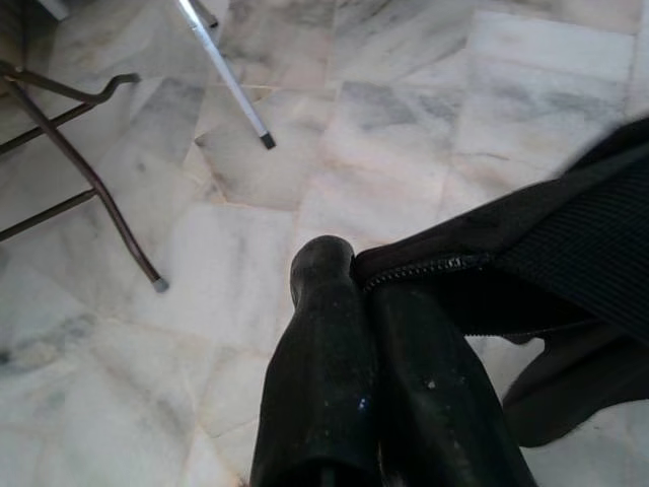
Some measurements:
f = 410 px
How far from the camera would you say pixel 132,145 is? 100.5 cm
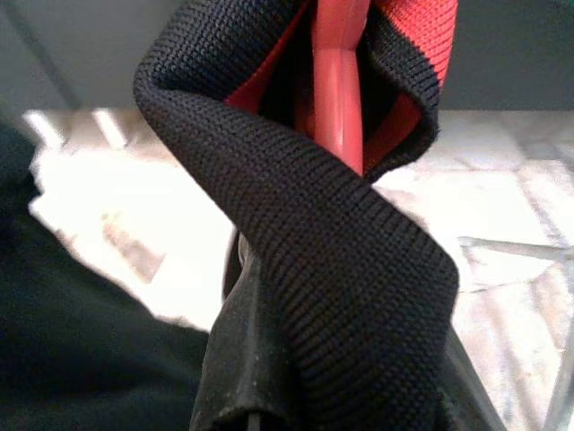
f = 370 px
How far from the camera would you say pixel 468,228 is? 86.5 cm
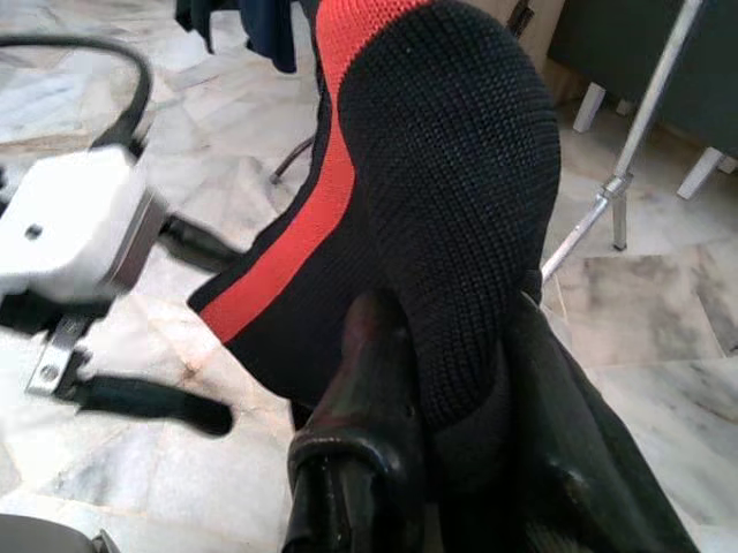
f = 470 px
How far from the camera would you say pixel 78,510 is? 77.8 cm
